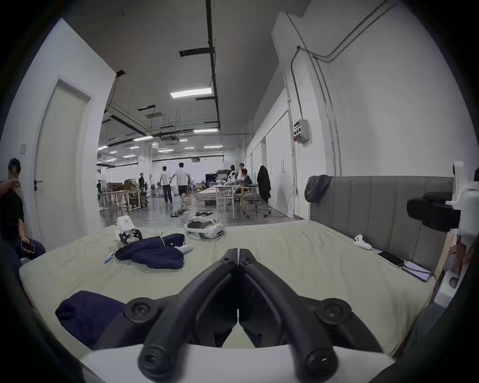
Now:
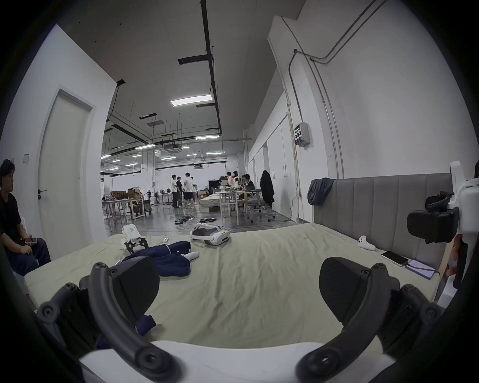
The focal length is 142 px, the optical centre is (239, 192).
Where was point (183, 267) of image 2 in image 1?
[177, 260]
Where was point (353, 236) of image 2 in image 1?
[349, 234]
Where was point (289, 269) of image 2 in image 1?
[284, 265]
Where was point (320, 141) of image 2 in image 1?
[319, 138]
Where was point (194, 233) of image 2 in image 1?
[189, 226]
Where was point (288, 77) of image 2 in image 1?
[290, 74]
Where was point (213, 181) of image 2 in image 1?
[210, 175]
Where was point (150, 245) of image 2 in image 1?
[144, 237]
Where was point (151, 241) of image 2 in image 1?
[145, 233]
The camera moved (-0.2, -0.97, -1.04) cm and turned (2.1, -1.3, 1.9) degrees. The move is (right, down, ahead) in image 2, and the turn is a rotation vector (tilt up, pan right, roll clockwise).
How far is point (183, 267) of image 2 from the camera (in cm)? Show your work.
Same point in image 1: (177, 260)
Lens distortion: too large to triangulate
Estimated depth ≈ 55.1 cm
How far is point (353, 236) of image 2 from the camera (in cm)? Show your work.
Same point in image 1: (349, 234)
Lens distortion: too large to triangulate
Estimated depth ≈ 68.4 cm
